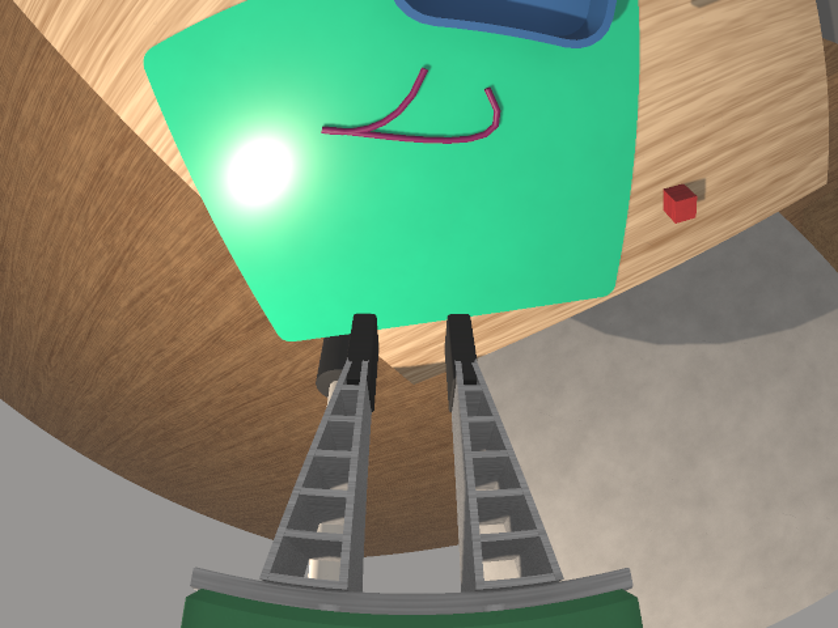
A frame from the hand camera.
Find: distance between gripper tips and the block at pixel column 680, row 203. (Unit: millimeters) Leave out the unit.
386
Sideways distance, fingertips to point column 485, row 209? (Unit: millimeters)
77 to the right
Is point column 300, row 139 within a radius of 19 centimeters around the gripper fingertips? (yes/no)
no
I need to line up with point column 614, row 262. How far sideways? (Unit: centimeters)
25.7 to the right
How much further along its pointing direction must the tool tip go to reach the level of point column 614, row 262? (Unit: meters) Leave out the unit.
0.272
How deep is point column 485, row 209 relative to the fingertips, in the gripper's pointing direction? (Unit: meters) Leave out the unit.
0.268
